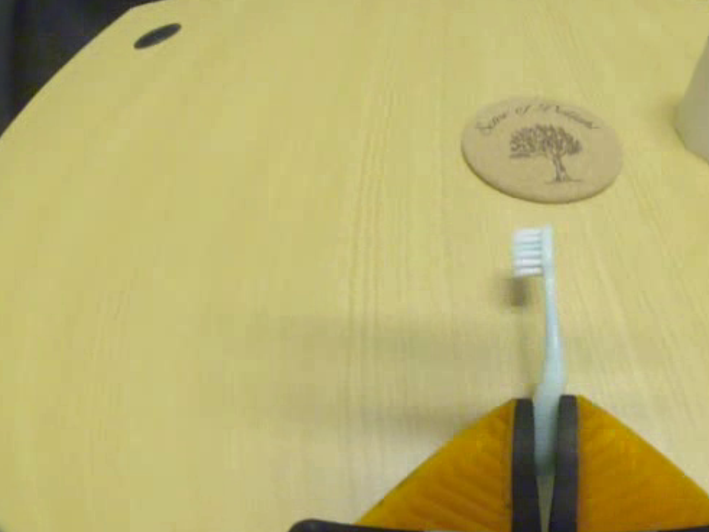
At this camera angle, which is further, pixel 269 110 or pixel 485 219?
pixel 269 110

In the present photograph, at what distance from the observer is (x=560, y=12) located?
365mm

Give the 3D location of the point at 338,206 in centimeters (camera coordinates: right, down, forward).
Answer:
(-0.9, -3.4, 23.9)

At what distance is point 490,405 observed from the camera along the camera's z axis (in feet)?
0.54

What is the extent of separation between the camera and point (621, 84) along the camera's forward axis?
0.902 ft

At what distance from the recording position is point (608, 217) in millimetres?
206

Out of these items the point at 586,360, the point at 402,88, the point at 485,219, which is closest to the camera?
the point at 586,360

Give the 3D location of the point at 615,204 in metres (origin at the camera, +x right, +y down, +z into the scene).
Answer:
(0.135, -0.036, 0.210)

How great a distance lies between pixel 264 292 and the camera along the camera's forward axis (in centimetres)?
21.5

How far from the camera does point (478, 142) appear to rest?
0.25 meters

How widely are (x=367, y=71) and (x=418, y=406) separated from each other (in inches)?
10.63

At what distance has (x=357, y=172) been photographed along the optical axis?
0.25 metres

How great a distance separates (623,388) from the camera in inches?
6.13

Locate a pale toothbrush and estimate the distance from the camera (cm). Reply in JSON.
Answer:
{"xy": [550, 378], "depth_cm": 14.5}

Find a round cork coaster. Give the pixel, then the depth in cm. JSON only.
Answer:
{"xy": [543, 149], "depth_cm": 23.7}

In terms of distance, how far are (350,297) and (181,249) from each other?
103 millimetres

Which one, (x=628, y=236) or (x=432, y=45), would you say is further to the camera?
(x=432, y=45)

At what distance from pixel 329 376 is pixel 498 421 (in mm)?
77

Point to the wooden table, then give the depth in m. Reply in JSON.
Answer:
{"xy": [228, 268], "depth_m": 0.227}

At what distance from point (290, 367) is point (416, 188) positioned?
121mm
